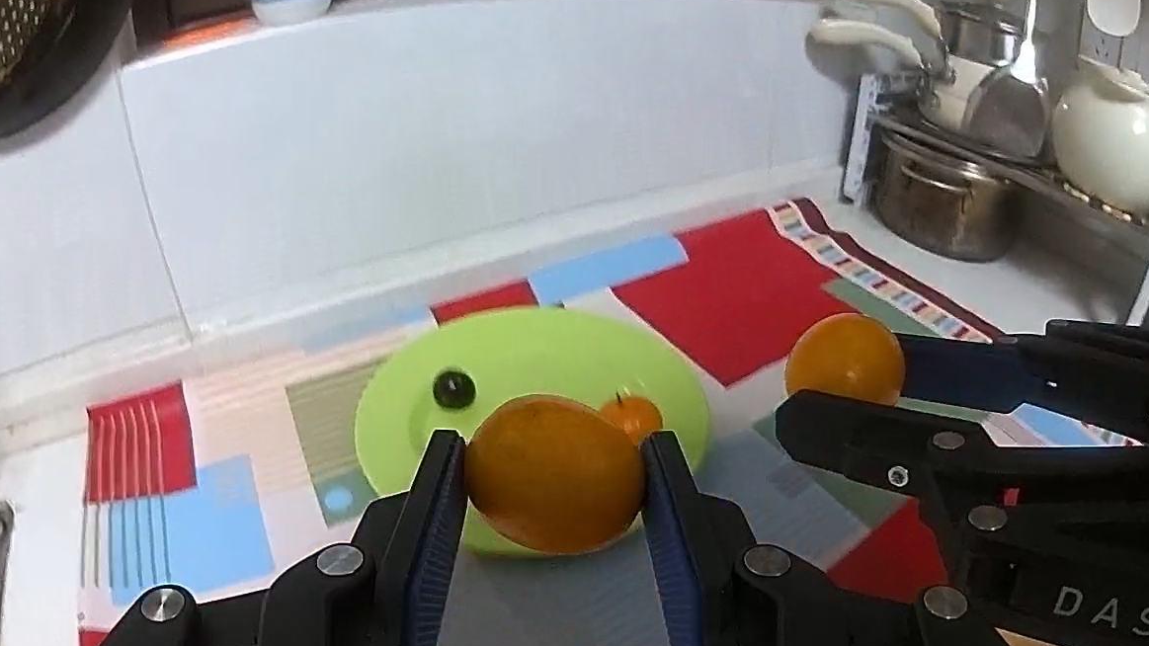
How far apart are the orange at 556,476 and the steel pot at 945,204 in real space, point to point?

It's about 61.8cm.

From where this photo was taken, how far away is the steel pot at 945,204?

Around 54.3cm.

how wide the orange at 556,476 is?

Approximately 3.4cm.

